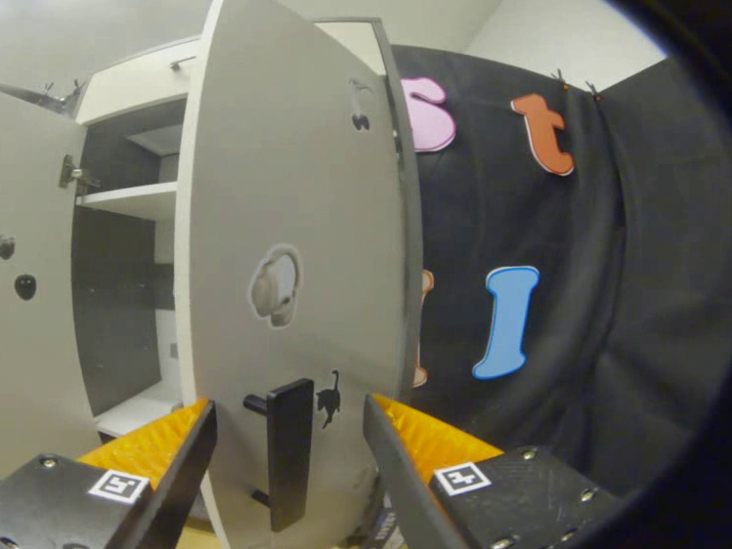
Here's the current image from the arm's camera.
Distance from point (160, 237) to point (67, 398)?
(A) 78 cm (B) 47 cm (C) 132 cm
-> (B)
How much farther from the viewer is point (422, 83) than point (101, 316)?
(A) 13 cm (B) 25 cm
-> (B)
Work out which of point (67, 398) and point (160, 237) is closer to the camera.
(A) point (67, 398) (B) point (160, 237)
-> (A)
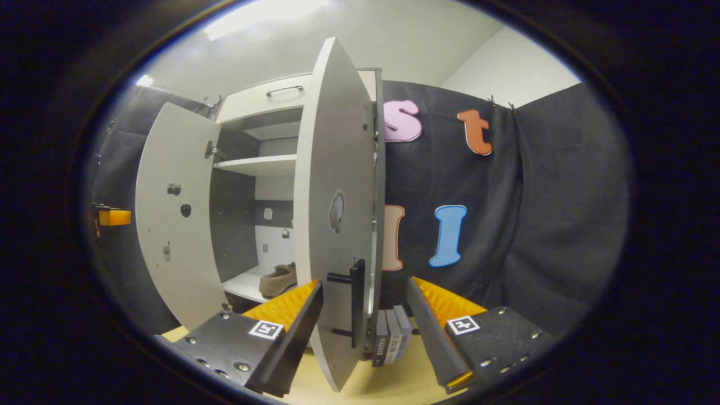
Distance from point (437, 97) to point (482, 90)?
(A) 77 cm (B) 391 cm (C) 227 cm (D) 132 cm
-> (D)
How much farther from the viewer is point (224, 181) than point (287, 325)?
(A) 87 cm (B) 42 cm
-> (B)
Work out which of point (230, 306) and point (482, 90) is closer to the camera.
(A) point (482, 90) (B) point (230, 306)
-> (B)
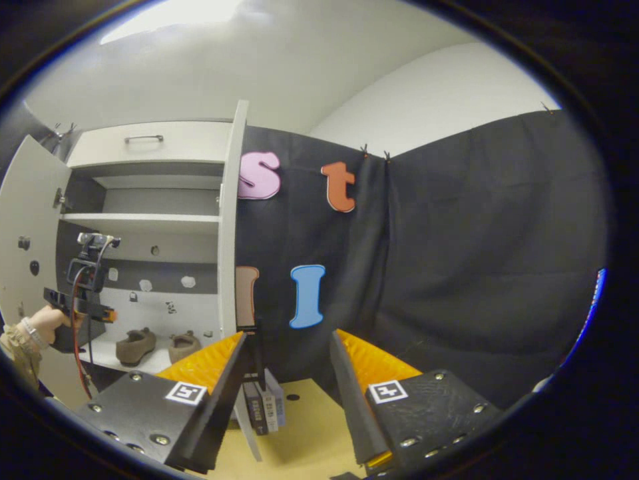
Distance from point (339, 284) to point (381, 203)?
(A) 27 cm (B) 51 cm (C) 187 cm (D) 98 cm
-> (B)
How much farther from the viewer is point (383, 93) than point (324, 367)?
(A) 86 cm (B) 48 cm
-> (A)
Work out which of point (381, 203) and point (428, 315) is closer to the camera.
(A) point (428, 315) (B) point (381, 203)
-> (A)
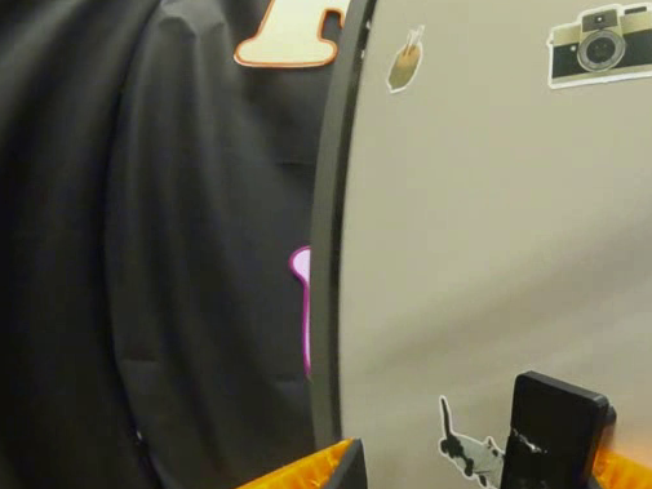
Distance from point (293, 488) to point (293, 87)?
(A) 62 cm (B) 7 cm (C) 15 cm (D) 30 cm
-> (A)
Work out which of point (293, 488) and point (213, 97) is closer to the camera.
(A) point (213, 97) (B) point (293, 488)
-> (B)
